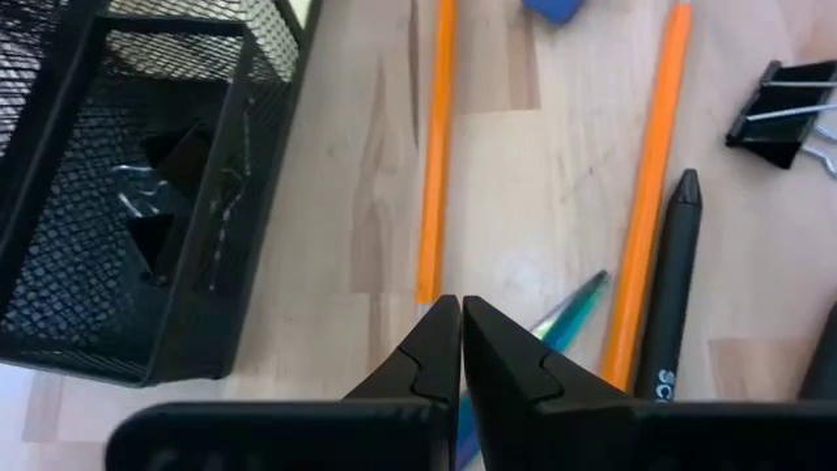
how far ahead along the gripper direction is the loose binder clip at 782,111
[centimetres] Format: JSON
Answer:
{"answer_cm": 4.5}
how far ahead along the gripper direction is the teal scissor blade at 574,304
[centimetres] Format: JSON
Answer:
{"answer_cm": 2.2}
how far ahead along the gripper direction is the black pen at 674,283
[centimetres] Format: JSON
Answer:
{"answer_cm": 1.8}
Gripper-frame vertical error to the loose binder clip at 782,111? [centimetres] Format: JSON Use signs: + is up.
Answer:
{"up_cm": 4.8}
What lateral and vertical jog brings the TCP onto the line toward the black pen at 674,283? [centimetres] Format: JSON Positive means left and up.
Answer:
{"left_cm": -6.5, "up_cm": 0.0}
pointing line of jaws within 2 cm of the teal scissor blade at 574,304
Format: JSON
Answer:
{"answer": false}
Which side of the fingers is the loose binder clip at 782,111 on, and how far over? [centimetres] Format: JSON Count left as positive.
Answer:
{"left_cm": -10.6}
